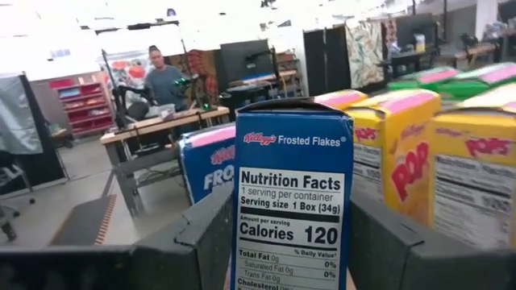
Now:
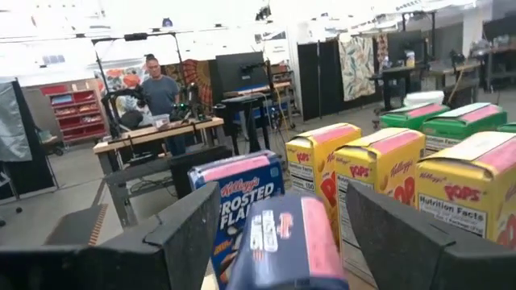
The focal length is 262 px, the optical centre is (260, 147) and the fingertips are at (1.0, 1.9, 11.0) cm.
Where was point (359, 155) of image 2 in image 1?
[365, 115]
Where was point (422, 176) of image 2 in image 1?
[438, 132]
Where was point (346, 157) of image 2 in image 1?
[350, 119]
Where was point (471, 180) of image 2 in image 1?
[499, 130]
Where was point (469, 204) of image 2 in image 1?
[496, 158]
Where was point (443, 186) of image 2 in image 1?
[464, 141]
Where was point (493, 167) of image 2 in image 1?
out of view
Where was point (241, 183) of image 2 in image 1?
[233, 149]
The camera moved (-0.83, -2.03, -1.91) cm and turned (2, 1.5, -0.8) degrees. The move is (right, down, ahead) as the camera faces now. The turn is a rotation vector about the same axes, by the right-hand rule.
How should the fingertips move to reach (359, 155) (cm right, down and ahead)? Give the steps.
In image 1: (365, 115)
Lens distortion: small
Corrected for the turn = (365, 115) rotated by (-2, -1.5, 0.8) degrees = (357, 126)
Disparity in y = 126 - 155 = -29 px
Pixels from centre = 126 - 147 = -21 px
Depth = (focal length * move down - pixels from centre * move ahead) / disparity = (262 * (-2.03) - (-21) * (-1.91)) / (-29) = (-531.86 - 40.11) / (-29) = -571.97 / (-29) = 19.7 cm
Right of the camera = (x - centre x) * depth / focal length = (359 - 260) * 19.7 / 262 = 7.4 cm
Down from the camera = (y - centre y) * depth / focal length = (155 - 147) * 19.7 / 262 = 0.6 cm
Offset = (right, down, depth) - fingertips = (7.4, 0.6, 19.7) - (1.0, 1.9, 11.0) = (6.4, -1.3, 8.7) cm
If I closed now, would that point be between the fingertips? no
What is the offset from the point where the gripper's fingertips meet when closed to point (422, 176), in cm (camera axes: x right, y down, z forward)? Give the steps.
In image 1: (438, 132)
Lens distortion: small
Corrected for the turn = (438, 132) rotated by (-2, -1.5, 0.8) degrees = (428, 144)
Disparity in y = 144 - 176 = -32 px
Pixels from centre = 144 - 147 = -3 px
Depth = (focal length * move down - pixels from centre * move ahead) / disparity = (262 * (-2.03) - (-3) * (-1.91)) / (-32) = (-531.86 - 5.73) / (-32) = -537.59 / (-32) = 16.8 cm
Right of the camera = (x - centre x) * depth / focal length = (422 - 260) * 16.8 / 262 = 10.4 cm
Down from the camera = (y - centre y) * depth / focal length = (176 - 147) * 16.8 / 262 = 1.9 cm
Offset = (right, down, depth) - fingertips = (10.4, 1.9, 16.8) - (1.0, 1.9, 11.0) = (9.4, 0.0, 5.8) cm
If I closed now, would that point be between the fingertips? no
